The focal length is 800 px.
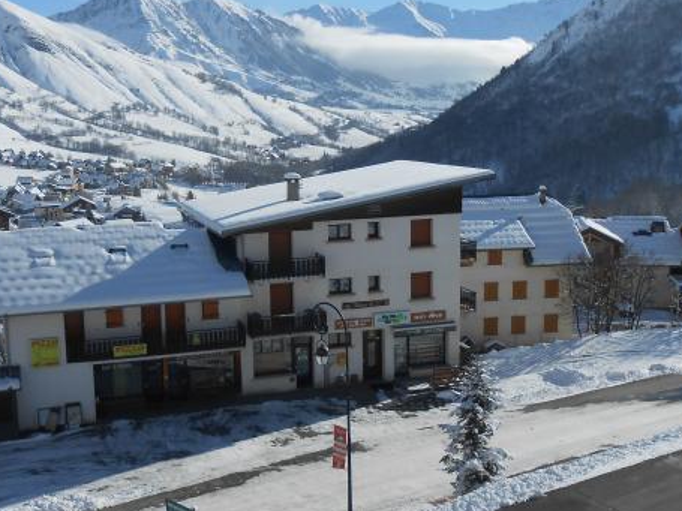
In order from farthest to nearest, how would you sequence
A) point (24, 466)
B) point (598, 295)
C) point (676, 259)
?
point (676, 259), point (598, 295), point (24, 466)

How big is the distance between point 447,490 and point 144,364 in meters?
12.9

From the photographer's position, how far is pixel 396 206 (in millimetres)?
35044

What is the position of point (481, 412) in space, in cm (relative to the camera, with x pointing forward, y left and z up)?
(2128, -362, -408)

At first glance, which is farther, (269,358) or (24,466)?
(269,358)

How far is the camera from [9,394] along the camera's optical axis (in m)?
27.3

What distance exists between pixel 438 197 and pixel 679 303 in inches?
1352

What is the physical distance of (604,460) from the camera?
2241cm

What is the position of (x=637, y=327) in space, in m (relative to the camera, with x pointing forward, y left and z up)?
(50.59, -17.89, -4.37)

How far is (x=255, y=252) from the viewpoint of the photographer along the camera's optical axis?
33.0 m

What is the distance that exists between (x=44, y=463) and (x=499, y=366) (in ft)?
67.8

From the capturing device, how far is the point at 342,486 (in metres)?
23.8

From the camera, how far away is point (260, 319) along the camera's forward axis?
3178 cm

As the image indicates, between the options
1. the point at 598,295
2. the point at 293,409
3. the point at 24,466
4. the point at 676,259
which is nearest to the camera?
the point at 24,466

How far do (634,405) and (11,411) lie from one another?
22.8 m

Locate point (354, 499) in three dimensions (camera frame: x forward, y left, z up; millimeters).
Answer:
(22881, -359, -6900)

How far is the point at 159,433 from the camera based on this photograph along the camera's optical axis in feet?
91.5

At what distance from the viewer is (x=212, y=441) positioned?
27477 mm

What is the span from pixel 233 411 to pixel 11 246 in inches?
423

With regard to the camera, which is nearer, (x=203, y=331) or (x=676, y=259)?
(x=203, y=331)

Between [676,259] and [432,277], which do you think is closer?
[432,277]

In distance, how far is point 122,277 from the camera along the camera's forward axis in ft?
98.7

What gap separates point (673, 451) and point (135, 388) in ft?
60.6
